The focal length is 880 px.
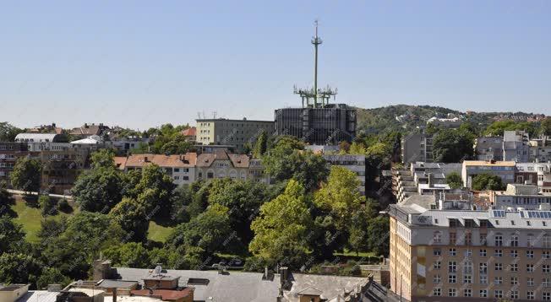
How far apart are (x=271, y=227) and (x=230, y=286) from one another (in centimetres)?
2319

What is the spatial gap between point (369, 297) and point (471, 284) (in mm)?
13111

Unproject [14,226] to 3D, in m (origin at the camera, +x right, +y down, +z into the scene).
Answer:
(-20.31, 5.89, 68.50)

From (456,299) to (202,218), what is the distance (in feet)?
74.1

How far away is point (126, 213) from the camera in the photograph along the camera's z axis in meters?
75.4

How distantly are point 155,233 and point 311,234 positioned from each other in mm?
14855

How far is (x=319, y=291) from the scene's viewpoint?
42.2 meters

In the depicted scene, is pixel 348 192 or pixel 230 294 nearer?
pixel 230 294

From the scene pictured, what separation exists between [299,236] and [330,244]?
333 centimetres

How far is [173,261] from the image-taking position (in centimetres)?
6156

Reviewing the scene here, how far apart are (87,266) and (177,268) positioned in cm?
617

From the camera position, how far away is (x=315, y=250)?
69.0m

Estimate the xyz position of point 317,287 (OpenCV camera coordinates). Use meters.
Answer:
(2.24, 7.31, 47.09)

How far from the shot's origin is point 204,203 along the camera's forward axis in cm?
7888

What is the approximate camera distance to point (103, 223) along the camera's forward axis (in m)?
69.9

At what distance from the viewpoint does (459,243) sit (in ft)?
186

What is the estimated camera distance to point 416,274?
185 feet

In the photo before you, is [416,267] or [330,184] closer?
[416,267]

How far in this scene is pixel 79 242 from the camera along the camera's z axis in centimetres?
6519

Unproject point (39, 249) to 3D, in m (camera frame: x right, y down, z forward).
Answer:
(-17.03, 7.10, 63.38)

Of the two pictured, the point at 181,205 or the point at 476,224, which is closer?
the point at 476,224

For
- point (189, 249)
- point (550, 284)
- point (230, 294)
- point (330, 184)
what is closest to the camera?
point (230, 294)

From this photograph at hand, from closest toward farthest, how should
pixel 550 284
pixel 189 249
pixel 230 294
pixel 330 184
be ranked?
pixel 230 294
pixel 550 284
pixel 189 249
pixel 330 184
